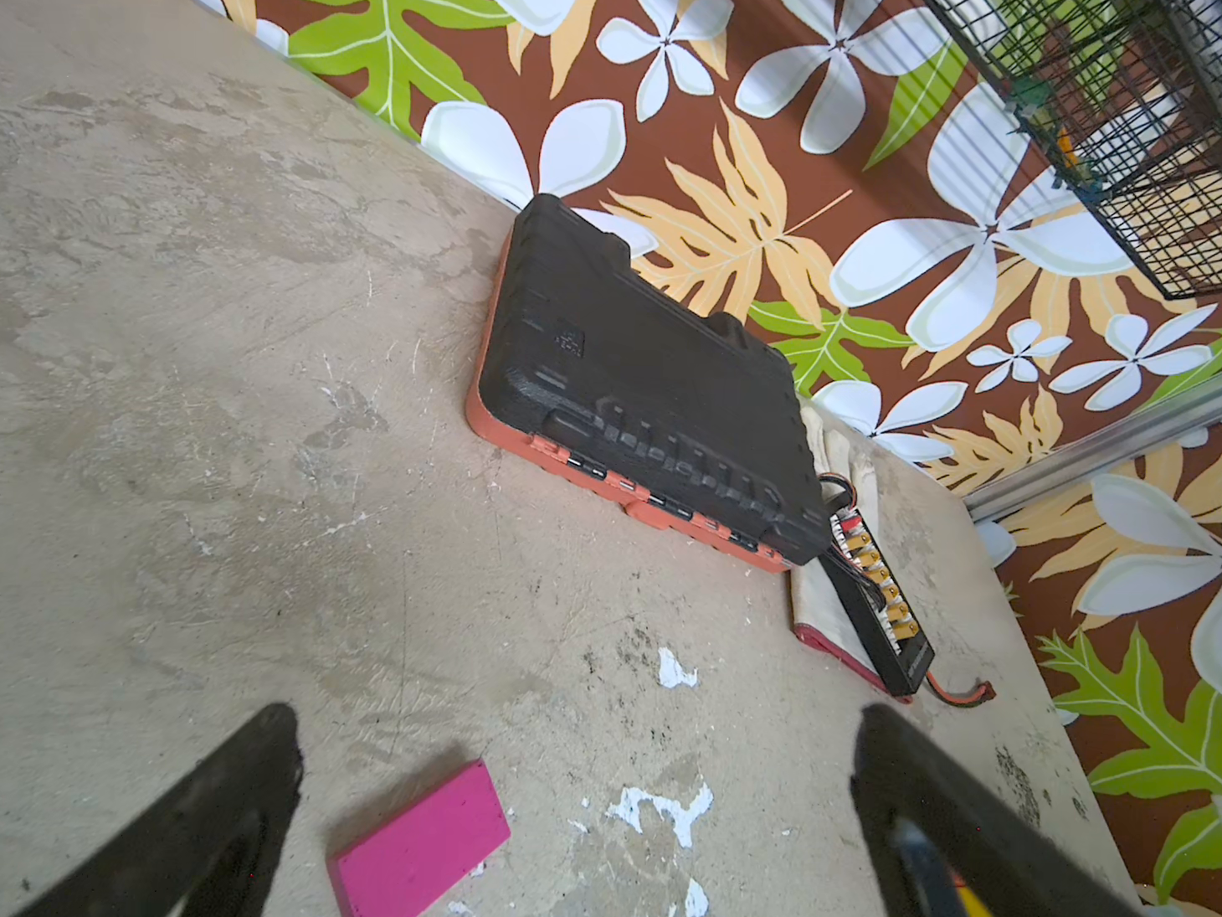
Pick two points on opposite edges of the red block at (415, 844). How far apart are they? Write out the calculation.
Actual span ≈ 3.0 cm
Edges: (397, 817), (447, 890)
Span in pixels = √((447 - 397)² + (890 - 817)²) = 88 px
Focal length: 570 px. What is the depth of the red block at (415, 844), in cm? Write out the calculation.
Distance from the camera = focal length · actual span / span in pixels = 570 · 3.0 / 88 = 19.4 cm
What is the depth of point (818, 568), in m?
0.441
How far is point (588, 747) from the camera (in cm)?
27.4
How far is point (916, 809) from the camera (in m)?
0.079
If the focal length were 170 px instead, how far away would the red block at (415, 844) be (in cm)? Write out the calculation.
Distance from the camera = focal length · actual span / span in pixels = 170 · 3.0 / 88 = 5.8 cm
